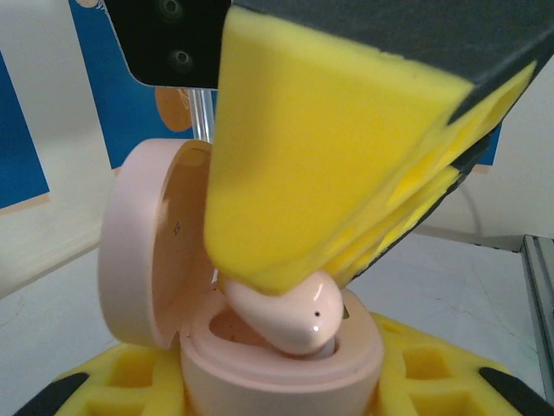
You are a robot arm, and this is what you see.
The direct distance between the pink earbud at (x=289, y=316) and point (x=147, y=335) works out to 1.2 in.
The pink charging case at (x=277, y=373) sits 2.2 in from the camera.
The camera sees point (x=178, y=384) at a depth of 2.5 in.
Taking depth into account, the pink charging case at (x=277, y=373) and point (x=178, y=384) are 0.8 in apart.
The distance separating point (x=209, y=315) and point (x=411, y=399) is roughly 1.6 in.
From the viewpoint of this photo, point (x=411, y=399) is 2.4 in away.
Measured from the camera, the pink earbud at (x=289, y=316) is 2.1 in away.
The distance from the camera to point (x=147, y=335) is 2.5 in.
